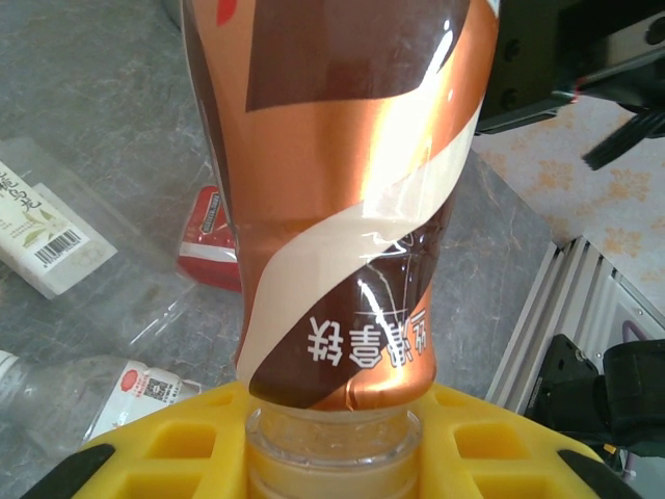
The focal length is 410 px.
<question>Now determine: the spot at (x=497, y=150) or the spot at (x=354, y=442), which is farther from the camera?
(1) the spot at (x=354, y=442)
(2) the spot at (x=497, y=150)</question>
<answer>(2)</answer>
<question>So is the spot at (x=445, y=435) further from the camera than 9 cm, would you say?
(1) No
(2) Yes</question>
<answer>(1)</answer>
<question>I'd like the distance from the camera to the spot at (x=521, y=440).
(1) 3.7 cm
(2) 2.1 cm
(3) 6.5 cm</question>
<answer>(3)</answer>
<question>Say which is more distant from the camera: the spot at (x=118, y=303) or the spot at (x=280, y=379).
(1) the spot at (x=118, y=303)
(2) the spot at (x=280, y=379)</question>
<answer>(1)</answer>
<question>Report the depth value at the spot at (x=206, y=219).
(1) 29.5 cm
(2) 42.7 cm</question>
<answer>(1)</answer>
